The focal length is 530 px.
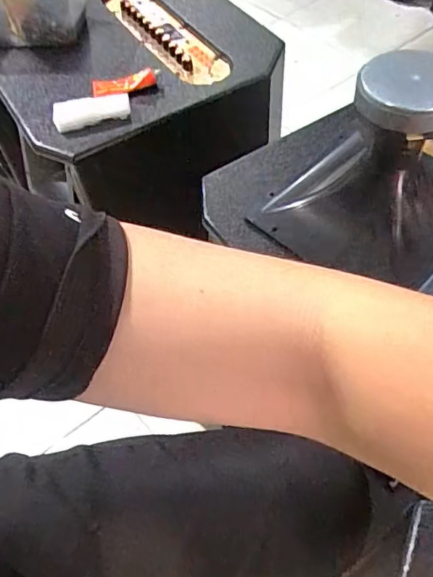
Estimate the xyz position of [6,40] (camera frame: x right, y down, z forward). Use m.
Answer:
(-0.281, -0.333, 0.695)

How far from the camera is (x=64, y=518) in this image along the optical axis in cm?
48.5

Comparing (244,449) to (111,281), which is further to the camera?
(244,449)

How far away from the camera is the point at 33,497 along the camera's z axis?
49.6cm

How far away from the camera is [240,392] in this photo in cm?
21.9

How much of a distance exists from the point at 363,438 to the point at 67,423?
0.669 m

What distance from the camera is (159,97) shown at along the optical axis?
62.5 cm

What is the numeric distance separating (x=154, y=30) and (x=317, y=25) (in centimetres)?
114.7

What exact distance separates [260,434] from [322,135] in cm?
31.8

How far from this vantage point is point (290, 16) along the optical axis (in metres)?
1.659

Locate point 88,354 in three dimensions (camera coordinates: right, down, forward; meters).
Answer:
(-0.051, 0.026, 0.212)

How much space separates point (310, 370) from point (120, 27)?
2.251 feet

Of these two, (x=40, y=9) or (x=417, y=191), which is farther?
(x=40, y=9)

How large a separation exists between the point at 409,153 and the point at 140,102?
333mm

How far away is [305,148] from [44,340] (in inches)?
16.85

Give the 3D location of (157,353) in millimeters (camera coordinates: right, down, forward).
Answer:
(-23, 25, 211)

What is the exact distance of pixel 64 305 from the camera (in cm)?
20.6

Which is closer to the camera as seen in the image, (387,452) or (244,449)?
(387,452)

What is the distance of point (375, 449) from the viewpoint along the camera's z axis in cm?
21.5

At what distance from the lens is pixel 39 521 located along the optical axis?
1.588ft

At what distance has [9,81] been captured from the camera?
663mm

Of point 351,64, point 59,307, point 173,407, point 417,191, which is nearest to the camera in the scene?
point 59,307

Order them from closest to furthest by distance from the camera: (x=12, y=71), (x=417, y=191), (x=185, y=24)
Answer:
(x=417, y=191)
(x=12, y=71)
(x=185, y=24)
